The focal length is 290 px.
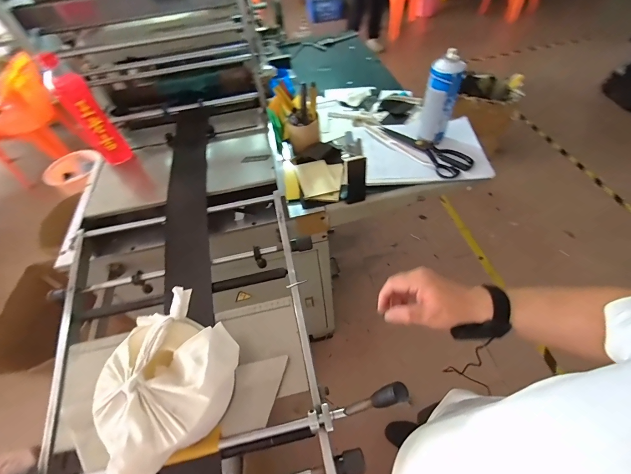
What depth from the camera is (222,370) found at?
38.3 centimetres

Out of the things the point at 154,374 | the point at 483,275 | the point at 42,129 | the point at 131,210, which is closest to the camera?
the point at 154,374

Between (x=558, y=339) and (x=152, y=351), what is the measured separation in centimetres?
52.1

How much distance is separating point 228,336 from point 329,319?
0.779 meters

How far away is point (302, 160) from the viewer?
29.95 inches

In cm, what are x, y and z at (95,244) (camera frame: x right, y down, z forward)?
(-45.8, 1.7, 61.2)

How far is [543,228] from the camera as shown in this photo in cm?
163.4

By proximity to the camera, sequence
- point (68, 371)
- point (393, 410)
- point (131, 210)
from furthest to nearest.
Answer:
point (393, 410)
point (131, 210)
point (68, 371)

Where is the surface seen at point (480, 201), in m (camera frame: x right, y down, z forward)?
(1.018, -0.218, 1.819)

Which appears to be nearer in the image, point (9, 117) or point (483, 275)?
point (483, 275)

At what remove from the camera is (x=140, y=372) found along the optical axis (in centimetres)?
36.7

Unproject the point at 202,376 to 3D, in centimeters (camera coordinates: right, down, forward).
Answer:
(-13.9, 17.1, 36.1)

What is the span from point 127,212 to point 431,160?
686 mm

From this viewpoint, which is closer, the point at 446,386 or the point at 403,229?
the point at 446,386

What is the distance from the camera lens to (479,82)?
1.926 meters

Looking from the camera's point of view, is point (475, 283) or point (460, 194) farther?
point (460, 194)

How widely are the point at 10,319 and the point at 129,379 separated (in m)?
0.989

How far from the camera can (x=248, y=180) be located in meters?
0.630

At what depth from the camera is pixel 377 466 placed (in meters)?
1.103

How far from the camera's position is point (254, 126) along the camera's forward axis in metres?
0.741

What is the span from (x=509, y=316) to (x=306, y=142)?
0.558 meters

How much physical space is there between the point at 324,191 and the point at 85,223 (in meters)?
0.491

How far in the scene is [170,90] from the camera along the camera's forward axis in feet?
2.676
